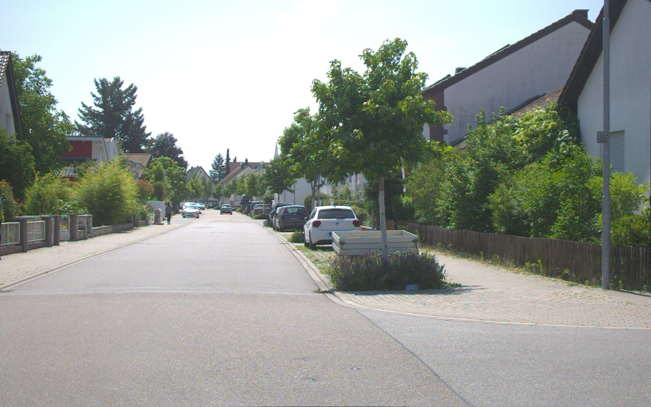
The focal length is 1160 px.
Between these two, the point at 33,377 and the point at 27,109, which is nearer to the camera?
the point at 33,377

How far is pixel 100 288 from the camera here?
22.4m

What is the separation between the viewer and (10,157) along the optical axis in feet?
149

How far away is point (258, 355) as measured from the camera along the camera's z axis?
38.4ft

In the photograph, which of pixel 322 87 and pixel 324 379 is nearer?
pixel 324 379

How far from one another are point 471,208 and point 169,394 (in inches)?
954

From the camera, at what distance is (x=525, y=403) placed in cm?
912

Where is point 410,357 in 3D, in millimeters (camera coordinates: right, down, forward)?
(859, 1550, 11472)

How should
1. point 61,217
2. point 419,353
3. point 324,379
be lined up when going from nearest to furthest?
point 324,379 → point 419,353 → point 61,217

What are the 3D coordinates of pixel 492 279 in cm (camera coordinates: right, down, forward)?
(352, 165, 2410)

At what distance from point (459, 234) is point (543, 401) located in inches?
975

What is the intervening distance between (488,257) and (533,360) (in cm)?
1853

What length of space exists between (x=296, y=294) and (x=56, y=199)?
34.9 meters

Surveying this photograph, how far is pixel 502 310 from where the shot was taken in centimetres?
1743

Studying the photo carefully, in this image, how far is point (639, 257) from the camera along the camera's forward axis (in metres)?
19.5

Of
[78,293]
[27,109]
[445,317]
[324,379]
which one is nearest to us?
[324,379]

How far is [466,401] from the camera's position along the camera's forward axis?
9171 millimetres

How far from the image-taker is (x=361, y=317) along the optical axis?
54.2 ft

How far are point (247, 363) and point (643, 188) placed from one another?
14048 millimetres

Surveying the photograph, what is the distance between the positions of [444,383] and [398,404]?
108cm

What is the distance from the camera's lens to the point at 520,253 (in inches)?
1039

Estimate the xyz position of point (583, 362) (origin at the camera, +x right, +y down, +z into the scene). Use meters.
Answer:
(2.56, 1.59, 11.41)

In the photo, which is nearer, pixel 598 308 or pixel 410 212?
pixel 598 308
